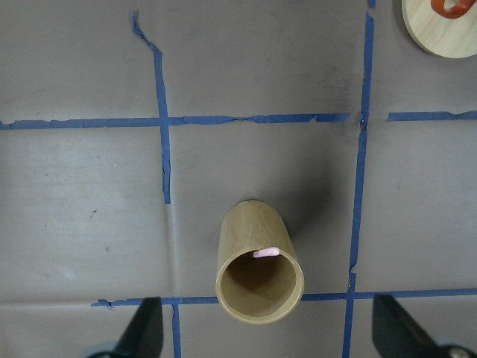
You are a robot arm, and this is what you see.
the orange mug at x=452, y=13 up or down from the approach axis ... up
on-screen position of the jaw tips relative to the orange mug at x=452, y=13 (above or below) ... below
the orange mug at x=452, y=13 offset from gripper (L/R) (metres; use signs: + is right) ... 0.163
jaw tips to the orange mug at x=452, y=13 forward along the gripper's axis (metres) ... 0.138
